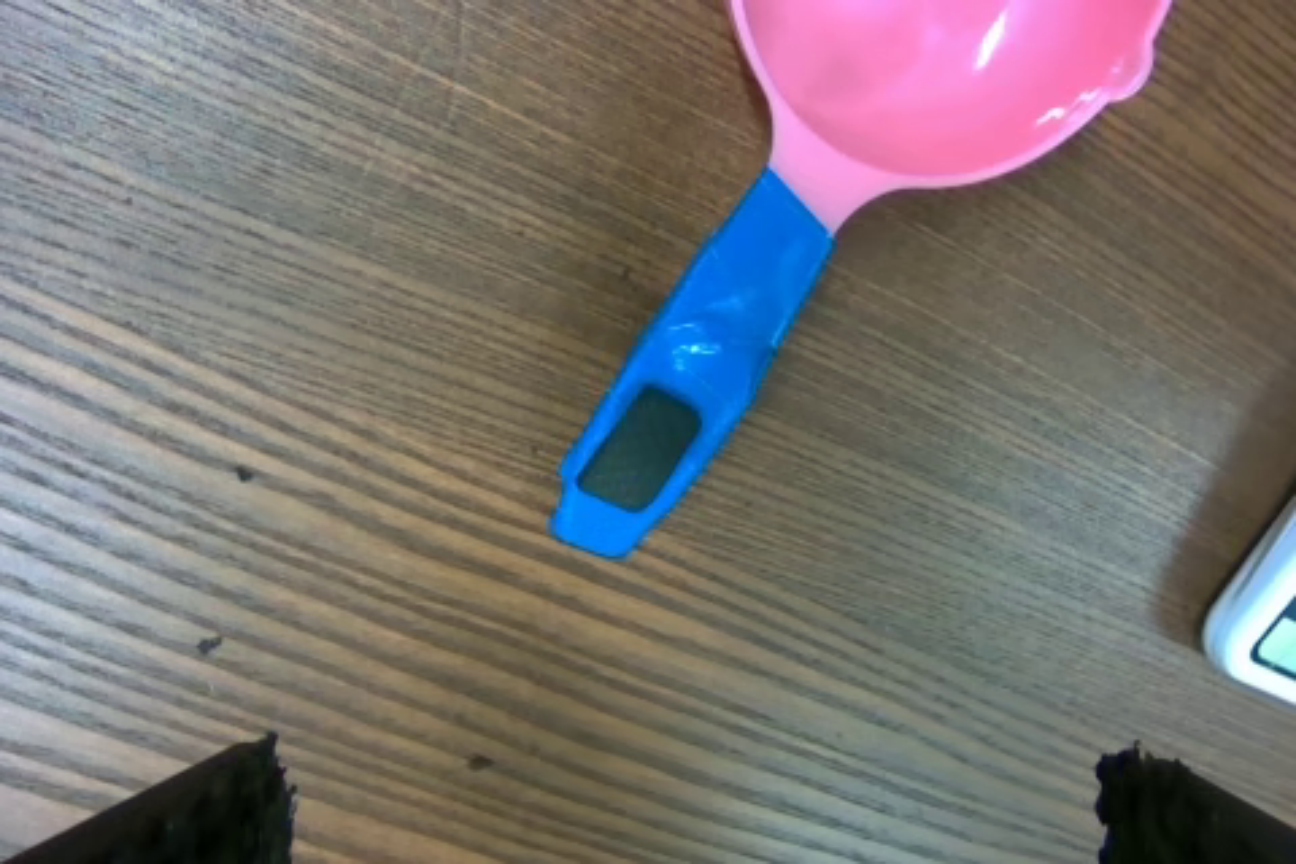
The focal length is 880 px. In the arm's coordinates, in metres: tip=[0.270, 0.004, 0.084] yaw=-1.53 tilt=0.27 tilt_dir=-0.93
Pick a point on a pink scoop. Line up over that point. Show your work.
Pink scoop: at (924, 90)
Where the gripper would land: (612, 526)
Gap right in the image ≈ 0.061 m
Gap up in the image ≈ 0.084 m
Image right, in the arm's axes = (cos(yaw), sin(yaw)) = (cos(-1.53), sin(-1.53)) = (0.041, -0.999)
Image up, in the arm's axes = (-sin(yaw), cos(yaw)) = (0.999, 0.041)
Move = gap right × image right + gap up × image up = 0.061 × (0.041, -0.999) + 0.084 × (0.999, 0.041) = (0.086, -0.057) m
Target = tip + move = (0.270, 0.004) + (0.086, -0.057) = (0.356, -0.053) m
Length of the move = √(0.086² + (-0.057)²) = 0.103 m
Lined up to begin with (within 0.02 m)? 0.103 ≥ 0.02, so no
